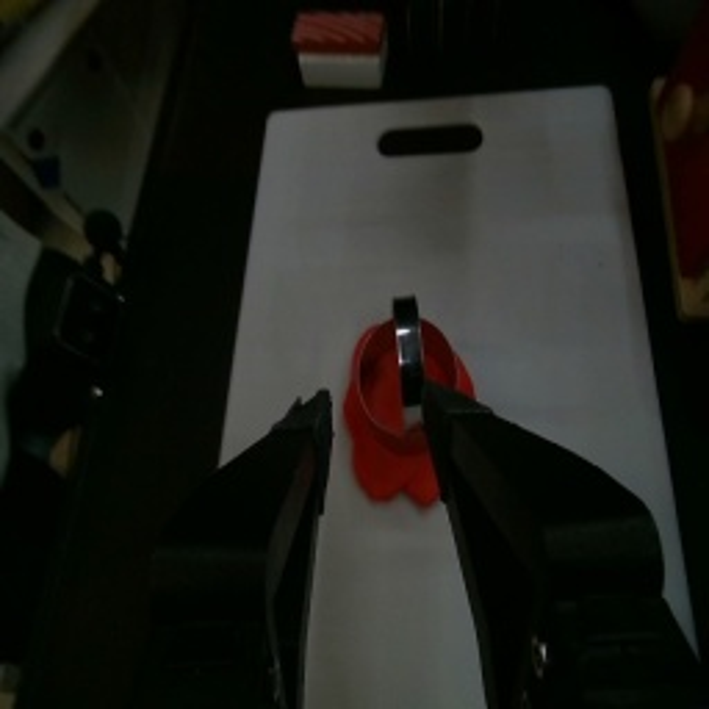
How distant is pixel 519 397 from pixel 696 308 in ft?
0.38

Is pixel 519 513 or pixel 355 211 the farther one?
pixel 355 211

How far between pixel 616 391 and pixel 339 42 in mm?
282

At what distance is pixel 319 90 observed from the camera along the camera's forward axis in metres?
0.38

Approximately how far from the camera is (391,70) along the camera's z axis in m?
0.37

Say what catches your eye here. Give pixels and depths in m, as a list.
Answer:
- dough (389, 458): 0.258 m
- cutter (408, 355): 0.211 m

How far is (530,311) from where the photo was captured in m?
0.28

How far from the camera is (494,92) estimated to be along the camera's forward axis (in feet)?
1.13

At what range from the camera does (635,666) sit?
0.06 m

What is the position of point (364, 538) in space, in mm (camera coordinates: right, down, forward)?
(6, 81, 255)

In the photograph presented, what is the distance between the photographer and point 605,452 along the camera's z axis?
0.829 ft

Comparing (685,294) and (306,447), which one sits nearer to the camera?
(306,447)

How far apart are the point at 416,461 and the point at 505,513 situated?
17.0 centimetres

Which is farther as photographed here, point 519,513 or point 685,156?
point 685,156

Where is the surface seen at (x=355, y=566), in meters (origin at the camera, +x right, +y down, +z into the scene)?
(0.001, 0.092, 0.250)

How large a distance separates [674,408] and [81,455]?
38.5cm

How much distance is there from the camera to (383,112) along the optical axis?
0.35 m

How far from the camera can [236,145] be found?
0.37 m
